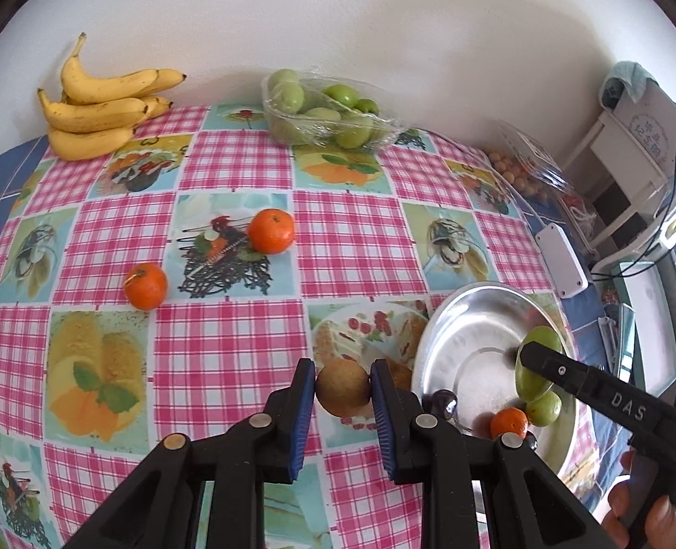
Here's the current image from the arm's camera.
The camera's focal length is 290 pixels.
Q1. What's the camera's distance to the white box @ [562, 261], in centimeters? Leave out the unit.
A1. 34.0

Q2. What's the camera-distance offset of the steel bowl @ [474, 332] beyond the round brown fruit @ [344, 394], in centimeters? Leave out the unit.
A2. 15.1

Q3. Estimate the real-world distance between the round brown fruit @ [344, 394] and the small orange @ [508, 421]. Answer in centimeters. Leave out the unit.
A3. 18.8

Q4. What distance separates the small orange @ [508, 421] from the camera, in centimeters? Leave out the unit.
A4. 19.4

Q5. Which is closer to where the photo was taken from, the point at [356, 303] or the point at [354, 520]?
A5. point at [354, 520]

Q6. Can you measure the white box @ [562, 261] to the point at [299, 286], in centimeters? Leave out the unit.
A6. 39.4

